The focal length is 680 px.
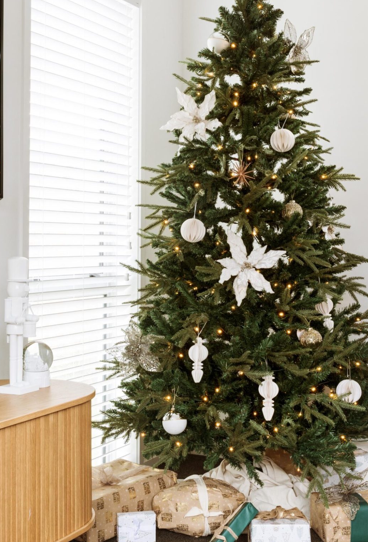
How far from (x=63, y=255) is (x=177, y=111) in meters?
1.26

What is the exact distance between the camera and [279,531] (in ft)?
8.01

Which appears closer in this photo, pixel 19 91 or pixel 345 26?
pixel 19 91

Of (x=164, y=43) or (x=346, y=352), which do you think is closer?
(x=346, y=352)

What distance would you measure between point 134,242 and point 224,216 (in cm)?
89

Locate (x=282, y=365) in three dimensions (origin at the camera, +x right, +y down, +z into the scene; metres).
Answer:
(0.35, 0.33, 2.48)

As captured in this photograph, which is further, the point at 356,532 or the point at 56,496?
the point at 356,532

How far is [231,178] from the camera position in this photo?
2562 millimetres

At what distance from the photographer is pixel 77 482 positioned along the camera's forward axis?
2.07 m

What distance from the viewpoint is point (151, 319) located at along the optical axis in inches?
108

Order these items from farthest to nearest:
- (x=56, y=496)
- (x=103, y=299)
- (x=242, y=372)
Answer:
(x=103, y=299) → (x=242, y=372) → (x=56, y=496)

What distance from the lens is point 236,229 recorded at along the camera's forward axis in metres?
2.47

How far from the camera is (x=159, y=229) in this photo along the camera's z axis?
3.66 m

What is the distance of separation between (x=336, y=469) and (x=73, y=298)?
128 cm

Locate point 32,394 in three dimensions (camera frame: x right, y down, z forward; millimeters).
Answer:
(-458, 371, 2095)

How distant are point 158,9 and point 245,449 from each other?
7.56 feet

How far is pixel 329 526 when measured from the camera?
8.42 feet

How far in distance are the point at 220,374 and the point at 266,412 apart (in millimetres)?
259

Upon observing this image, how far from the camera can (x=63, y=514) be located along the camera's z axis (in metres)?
2.02

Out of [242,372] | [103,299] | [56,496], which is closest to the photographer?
[56,496]

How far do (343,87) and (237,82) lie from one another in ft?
2.12

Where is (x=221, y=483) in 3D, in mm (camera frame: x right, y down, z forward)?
(147, 828, 2738)

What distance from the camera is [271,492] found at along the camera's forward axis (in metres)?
2.63
